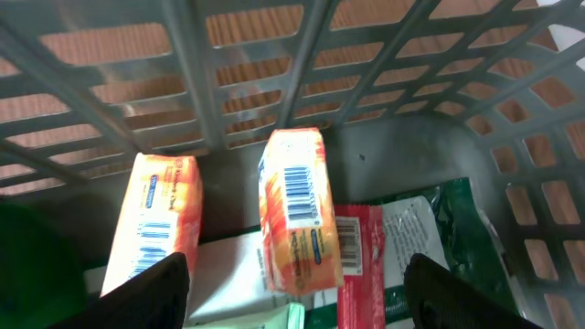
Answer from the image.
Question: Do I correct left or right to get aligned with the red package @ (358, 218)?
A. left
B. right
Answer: B.

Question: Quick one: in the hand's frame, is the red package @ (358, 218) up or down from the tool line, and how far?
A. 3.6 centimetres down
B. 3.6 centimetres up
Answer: A.

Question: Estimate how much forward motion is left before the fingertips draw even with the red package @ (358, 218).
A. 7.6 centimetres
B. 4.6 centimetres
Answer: A.

